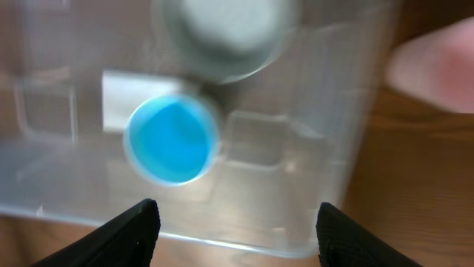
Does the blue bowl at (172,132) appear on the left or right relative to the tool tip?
Left
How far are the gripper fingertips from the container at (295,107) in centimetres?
Approximately 22.3 centimetres
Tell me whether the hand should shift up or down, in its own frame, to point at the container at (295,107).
Down
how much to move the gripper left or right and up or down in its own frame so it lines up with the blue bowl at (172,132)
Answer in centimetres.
6.1 centimetres left, 2.4 centimetres down
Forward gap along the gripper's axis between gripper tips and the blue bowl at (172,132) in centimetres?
Approximately 13.7 centimetres
